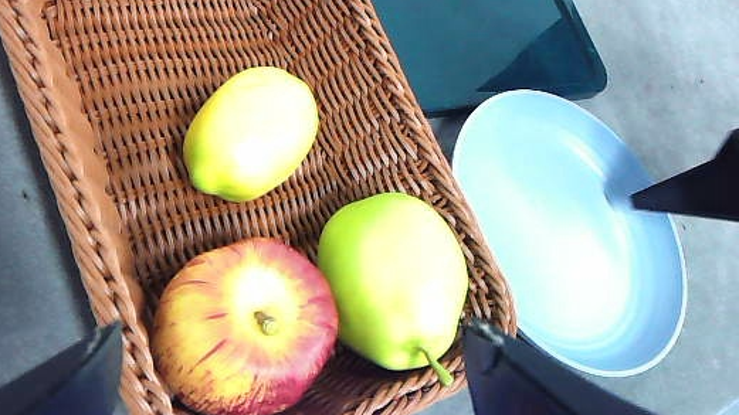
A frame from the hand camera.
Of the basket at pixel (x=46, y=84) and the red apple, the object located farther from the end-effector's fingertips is the basket.
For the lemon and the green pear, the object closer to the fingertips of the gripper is the green pear.
